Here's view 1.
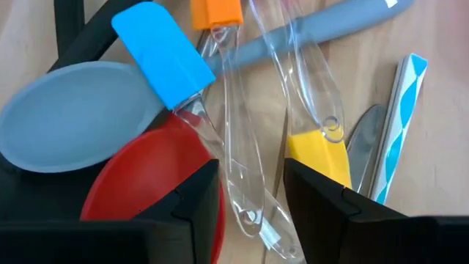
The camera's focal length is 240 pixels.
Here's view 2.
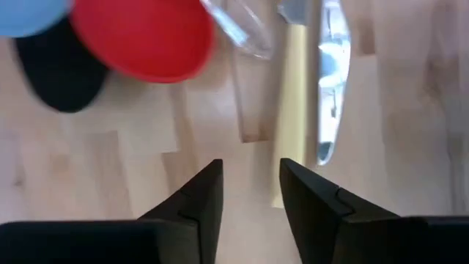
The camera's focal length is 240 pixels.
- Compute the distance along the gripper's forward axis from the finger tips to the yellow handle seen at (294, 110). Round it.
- 0.05m
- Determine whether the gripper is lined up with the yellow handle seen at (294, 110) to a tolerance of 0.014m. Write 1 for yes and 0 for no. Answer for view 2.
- 0
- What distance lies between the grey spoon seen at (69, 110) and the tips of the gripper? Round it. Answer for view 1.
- 0.11m
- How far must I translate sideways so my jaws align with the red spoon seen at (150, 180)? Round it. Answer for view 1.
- left: 0.05m
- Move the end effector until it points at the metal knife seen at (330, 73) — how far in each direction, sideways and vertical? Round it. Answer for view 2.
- right: 0.05m and up: 0.04m
